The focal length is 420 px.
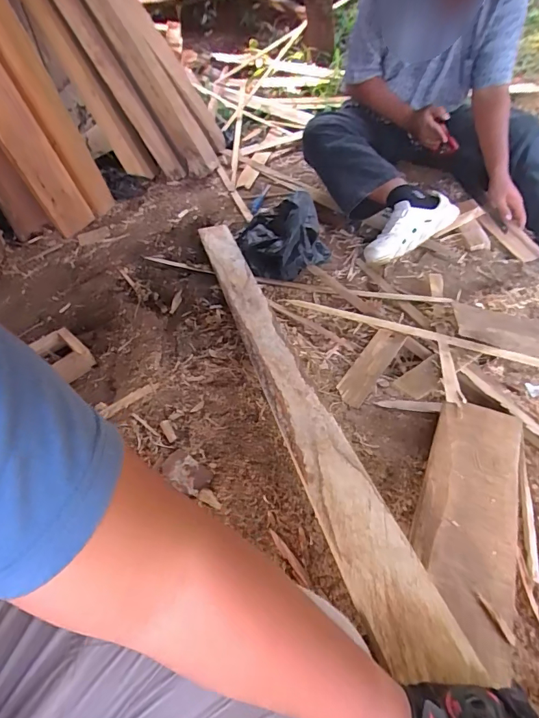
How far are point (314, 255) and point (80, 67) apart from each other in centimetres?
119.9

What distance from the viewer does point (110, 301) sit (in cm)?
105.4

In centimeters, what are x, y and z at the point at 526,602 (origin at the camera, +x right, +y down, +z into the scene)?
(33.0, 31.3, 53.4)

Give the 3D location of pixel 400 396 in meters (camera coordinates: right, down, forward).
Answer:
(0.243, 0.071, 0.773)

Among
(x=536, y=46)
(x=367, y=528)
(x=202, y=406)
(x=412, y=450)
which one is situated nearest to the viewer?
(x=367, y=528)

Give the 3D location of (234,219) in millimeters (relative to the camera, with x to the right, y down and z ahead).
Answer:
(-109, -430, 1286)

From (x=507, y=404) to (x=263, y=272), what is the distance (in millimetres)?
622

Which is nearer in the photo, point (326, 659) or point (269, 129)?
point (326, 659)

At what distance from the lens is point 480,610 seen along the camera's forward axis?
1.538 feet

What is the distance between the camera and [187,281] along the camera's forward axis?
42.62 inches

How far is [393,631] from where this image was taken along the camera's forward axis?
428mm

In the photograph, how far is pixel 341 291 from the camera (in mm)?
992

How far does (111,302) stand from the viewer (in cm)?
104.9

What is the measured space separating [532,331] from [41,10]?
187.5 centimetres

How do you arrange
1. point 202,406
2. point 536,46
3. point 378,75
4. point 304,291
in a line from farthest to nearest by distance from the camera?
1. point 536,46
2. point 378,75
3. point 304,291
4. point 202,406

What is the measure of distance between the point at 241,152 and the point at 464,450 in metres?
1.516

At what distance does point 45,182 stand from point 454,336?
1.263m

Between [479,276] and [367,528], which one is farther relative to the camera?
[479,276]

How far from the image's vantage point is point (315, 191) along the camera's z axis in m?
1.387

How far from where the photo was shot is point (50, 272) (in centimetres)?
123.4

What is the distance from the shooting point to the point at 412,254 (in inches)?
44.10

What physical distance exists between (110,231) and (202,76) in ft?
5.515

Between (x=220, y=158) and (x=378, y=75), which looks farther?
(x=220, y=158)
